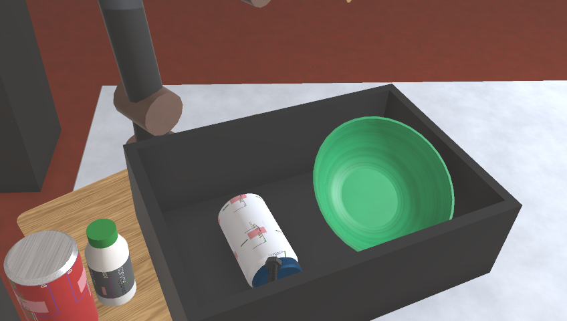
Q1. Given the jar @ (256, 239) and the can @ (50, 278), return the one farther from the camera.
A1. Farther: the jar

Q2. Given the bowl @ (380, 182) and the bolt @ (273, 267), return the one farther from the camera.
A2. Farther: the bowl

Q3. Given the spot at pixel (118, 77) and the spot at pixel (251, 131), return the one farther from the camera.
A3. Farther: the spot at pixel (118, 77)

